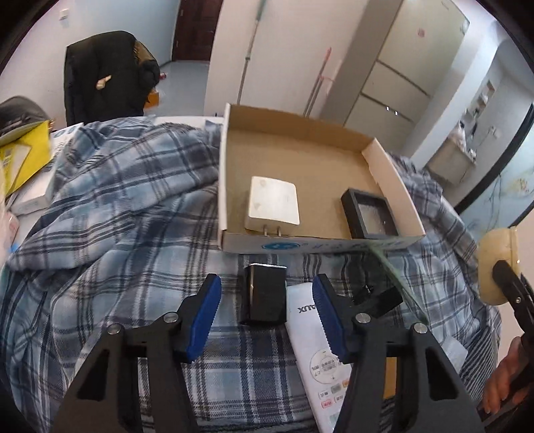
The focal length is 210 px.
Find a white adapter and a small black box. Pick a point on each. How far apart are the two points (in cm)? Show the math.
White adapter: at (271, 203), depth ~ 18.3 cm
Small black box: at (265, 293), depth ~ 13.2 cm
Gap in the image plane ~ 6.6 cm
Depth gap = 18.3 - 13.2 = 5.1 cm
Straight-line distance = sqrt(gap in the image plane**2 + depth gap**2) = sqrt(6.6**2 + 5.1**2) = 8.3 cm
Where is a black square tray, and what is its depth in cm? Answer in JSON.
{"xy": [371, 213], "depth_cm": 23.7}
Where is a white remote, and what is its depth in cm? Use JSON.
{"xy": [313, 340], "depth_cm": 13.3}
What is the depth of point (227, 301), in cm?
14.9
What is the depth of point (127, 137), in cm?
19.9
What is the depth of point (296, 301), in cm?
15.2
